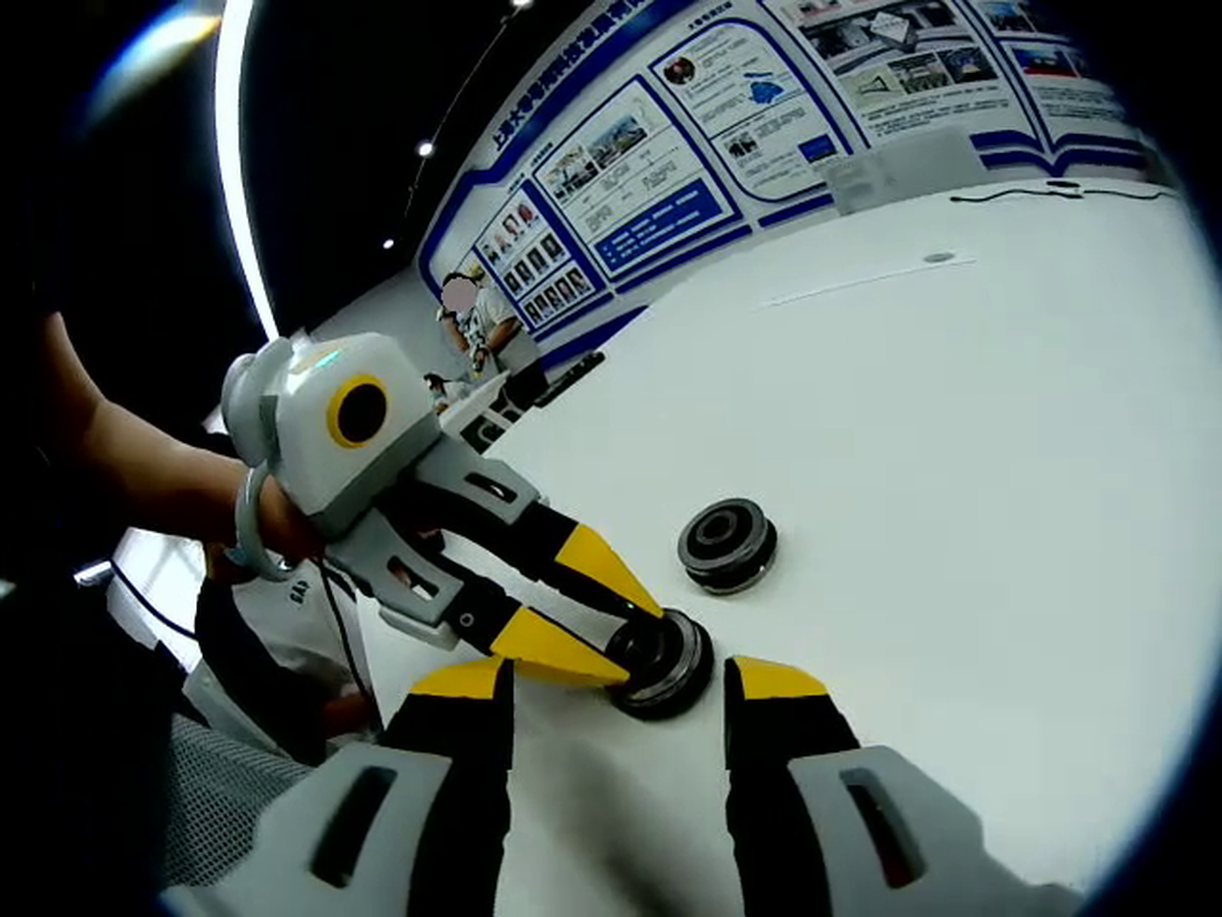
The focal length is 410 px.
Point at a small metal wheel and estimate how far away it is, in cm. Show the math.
Pixel: (728, 545)
Edge pixels: (688, 574), (769, 520)
Apparent span = sqrt((769 - 688)^2 + (574 - 520)^2) = 97 px
Actual span ≈ 4.0 cm
Depth = focal length * actual span / apparent span = 410 * 4.0 / 97 = 16.9 cm
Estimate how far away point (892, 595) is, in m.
0.112
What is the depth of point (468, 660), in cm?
22.4
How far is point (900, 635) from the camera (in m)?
0.100
